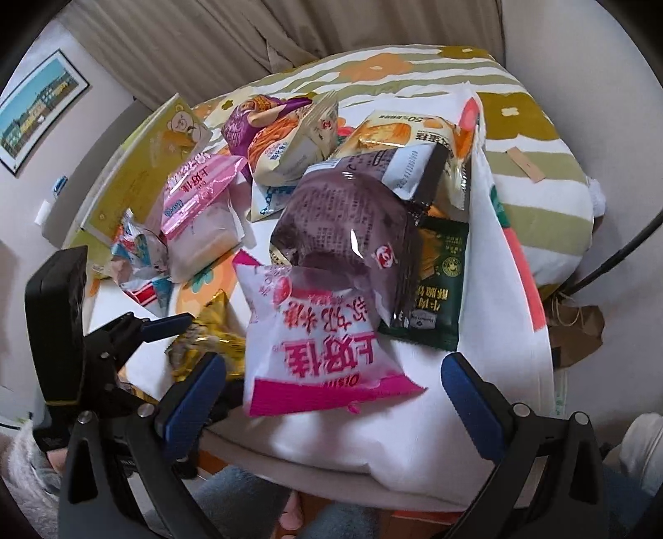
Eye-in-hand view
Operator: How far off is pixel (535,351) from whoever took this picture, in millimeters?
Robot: 80mm
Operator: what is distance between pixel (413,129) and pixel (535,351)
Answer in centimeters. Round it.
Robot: 17cm
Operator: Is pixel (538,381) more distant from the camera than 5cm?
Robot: yes
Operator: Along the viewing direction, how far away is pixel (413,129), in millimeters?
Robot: 159mm
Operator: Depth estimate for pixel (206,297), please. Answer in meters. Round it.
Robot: 0.23m
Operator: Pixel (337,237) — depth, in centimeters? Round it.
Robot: 11cm
